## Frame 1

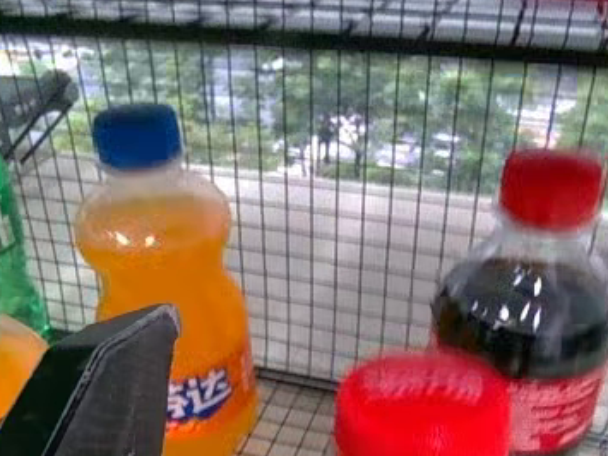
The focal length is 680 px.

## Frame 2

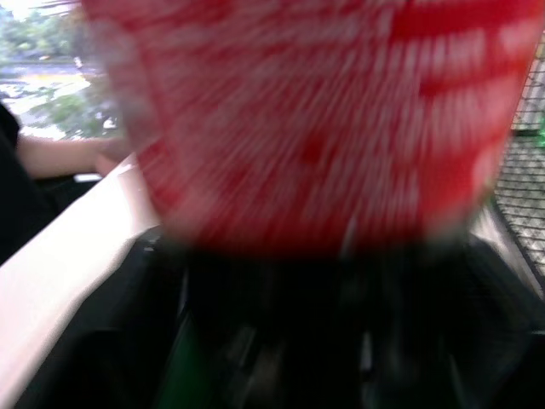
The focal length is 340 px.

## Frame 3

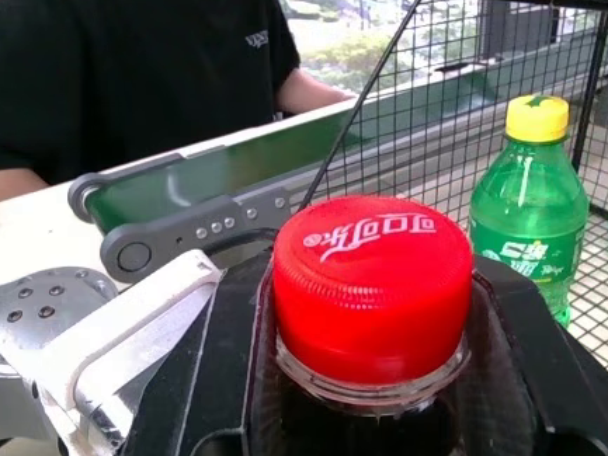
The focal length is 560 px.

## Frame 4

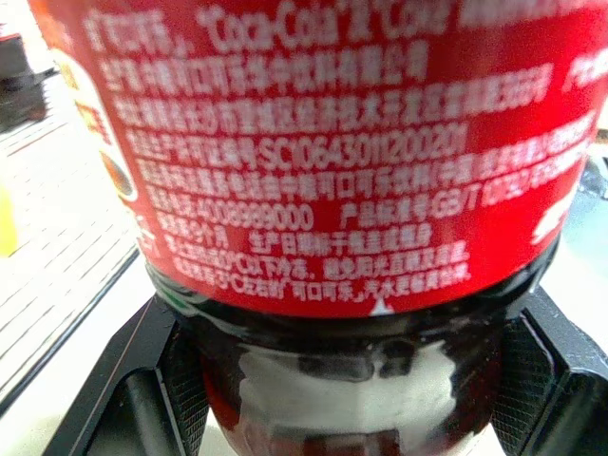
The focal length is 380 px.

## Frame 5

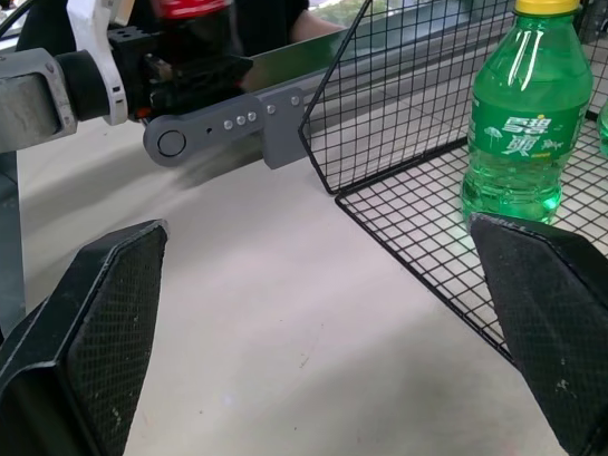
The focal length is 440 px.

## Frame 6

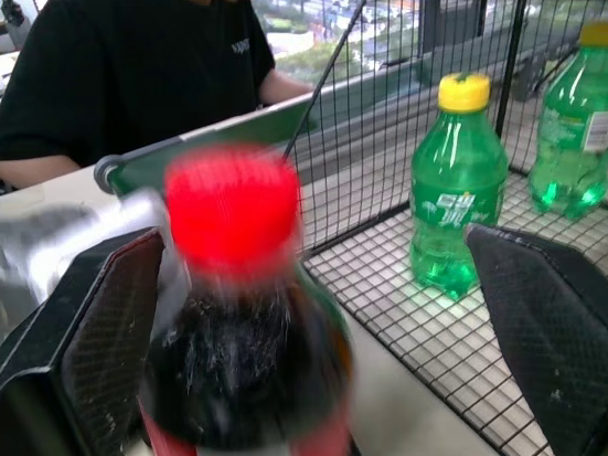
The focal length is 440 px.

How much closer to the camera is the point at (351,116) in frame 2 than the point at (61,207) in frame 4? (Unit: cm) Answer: 17.6 centimeters.
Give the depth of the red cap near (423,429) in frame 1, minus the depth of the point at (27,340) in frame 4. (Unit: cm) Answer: -5.1 centimeters.
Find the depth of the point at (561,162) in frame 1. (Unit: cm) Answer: 21.9 centimeters.
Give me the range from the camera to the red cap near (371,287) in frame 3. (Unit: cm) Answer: 6.7 centimeters.
